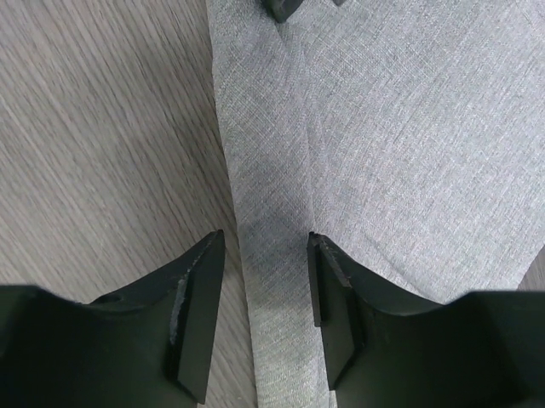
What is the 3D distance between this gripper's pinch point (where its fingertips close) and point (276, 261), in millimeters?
26

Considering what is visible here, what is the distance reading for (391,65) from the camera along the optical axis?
0.183m

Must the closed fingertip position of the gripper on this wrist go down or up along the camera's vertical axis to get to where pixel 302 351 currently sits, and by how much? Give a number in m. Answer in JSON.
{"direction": "down", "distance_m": 0.064}

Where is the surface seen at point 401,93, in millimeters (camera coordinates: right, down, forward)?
(72, -63, 188)

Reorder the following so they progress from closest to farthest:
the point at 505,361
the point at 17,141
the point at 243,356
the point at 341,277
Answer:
the point at 505,361
the point at 341,277
the point at 17,141
the point at 243,356

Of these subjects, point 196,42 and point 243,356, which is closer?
point 196,42

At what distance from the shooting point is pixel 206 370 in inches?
4.43

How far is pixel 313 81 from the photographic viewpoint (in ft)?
0.560

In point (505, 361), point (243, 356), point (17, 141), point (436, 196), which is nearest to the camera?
point (505, 361)

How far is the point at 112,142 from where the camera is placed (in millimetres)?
147

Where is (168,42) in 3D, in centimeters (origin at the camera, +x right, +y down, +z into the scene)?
(-4.7, -7.2, 14.7)

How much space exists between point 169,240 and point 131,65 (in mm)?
80

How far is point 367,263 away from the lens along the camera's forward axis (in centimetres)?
19.8

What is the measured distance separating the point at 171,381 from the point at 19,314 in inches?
2.01

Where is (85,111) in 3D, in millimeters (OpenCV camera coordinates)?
(-80, -39, 141)

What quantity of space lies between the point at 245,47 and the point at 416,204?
134mm

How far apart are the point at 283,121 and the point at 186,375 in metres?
0.118

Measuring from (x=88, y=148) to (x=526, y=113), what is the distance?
0.262 meters

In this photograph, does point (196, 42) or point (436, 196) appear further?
point (436, 196)

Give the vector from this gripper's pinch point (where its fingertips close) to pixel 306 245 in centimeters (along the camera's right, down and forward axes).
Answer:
(2.0, 0.4, 2.6)

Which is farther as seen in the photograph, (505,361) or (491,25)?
(491,25)

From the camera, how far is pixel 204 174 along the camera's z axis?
16.2cm

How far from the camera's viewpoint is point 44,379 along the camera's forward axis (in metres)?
0.040

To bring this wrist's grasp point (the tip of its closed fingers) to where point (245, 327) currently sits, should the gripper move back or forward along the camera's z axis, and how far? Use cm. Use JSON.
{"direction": "forward", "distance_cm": 3.2}

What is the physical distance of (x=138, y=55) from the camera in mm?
144

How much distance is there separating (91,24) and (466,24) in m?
0.200

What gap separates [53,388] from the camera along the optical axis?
0.136ft
